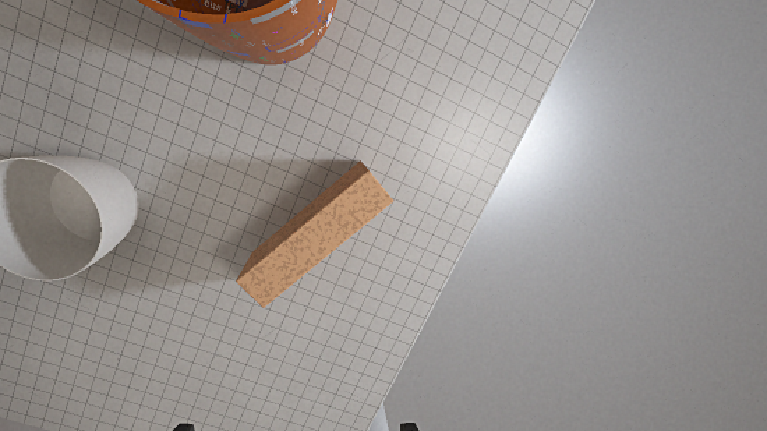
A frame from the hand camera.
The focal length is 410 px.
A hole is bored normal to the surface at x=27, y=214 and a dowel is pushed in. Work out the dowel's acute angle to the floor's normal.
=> 82 deg
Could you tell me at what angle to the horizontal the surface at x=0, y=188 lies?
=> 87 deg
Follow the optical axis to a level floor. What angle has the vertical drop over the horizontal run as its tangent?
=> 75 deg
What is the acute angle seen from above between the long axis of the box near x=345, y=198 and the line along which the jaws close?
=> 38 deg
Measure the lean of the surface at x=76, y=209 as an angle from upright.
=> 90 deg
